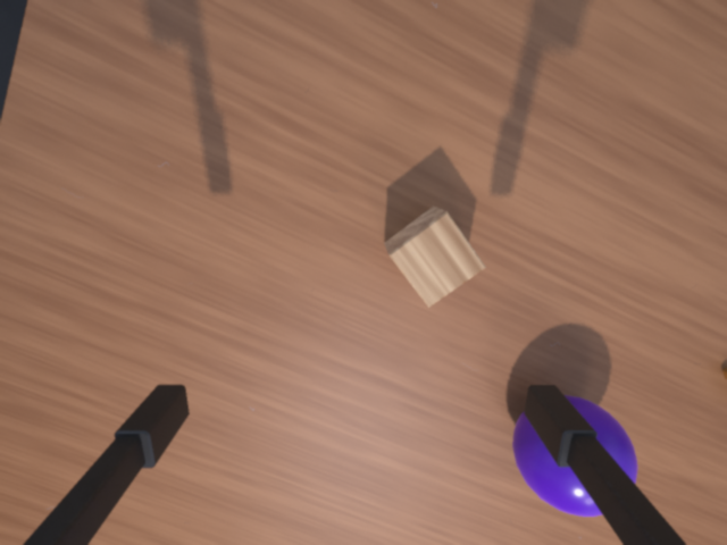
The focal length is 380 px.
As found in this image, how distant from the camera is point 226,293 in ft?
0.619

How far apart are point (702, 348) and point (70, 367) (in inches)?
13.11

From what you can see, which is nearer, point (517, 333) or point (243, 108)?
point (243, 108)

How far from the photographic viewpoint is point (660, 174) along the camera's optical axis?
0.177 meters

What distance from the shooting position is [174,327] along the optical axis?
0.633ft

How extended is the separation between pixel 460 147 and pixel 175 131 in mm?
129

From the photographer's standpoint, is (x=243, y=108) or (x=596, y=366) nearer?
(x=243, y=108)

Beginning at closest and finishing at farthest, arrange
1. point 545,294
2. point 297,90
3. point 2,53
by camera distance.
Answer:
point 297,90, point 545,294, point 2,53

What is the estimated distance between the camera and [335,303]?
19.1 centimetres

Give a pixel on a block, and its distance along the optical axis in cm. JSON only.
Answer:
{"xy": [434, 256], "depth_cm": 15.5}

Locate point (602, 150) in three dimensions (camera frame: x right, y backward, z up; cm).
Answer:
(11.0, -17.4, 5.6)

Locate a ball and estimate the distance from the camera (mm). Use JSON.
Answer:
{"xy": [562, 480], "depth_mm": 162}

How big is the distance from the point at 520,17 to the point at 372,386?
0.610 ft

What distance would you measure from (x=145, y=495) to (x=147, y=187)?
0.176 m

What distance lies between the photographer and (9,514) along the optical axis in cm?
22.0

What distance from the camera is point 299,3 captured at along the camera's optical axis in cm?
15.8

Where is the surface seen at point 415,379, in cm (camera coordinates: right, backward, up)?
(2.8, -20.2, -5.8)

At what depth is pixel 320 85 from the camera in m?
0.166

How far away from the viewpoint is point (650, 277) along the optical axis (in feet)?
0.621
